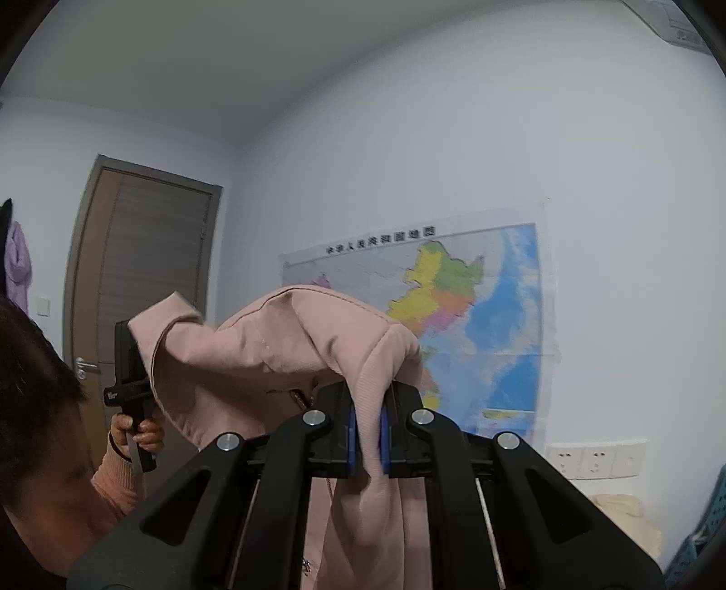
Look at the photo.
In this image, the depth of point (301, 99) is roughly 129 cm.
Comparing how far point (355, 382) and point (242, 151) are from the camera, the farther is point (242, 151).
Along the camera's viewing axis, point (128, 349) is 23 cm out.
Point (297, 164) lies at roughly 118 cm from the camera.
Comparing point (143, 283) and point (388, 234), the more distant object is point (143, 283).
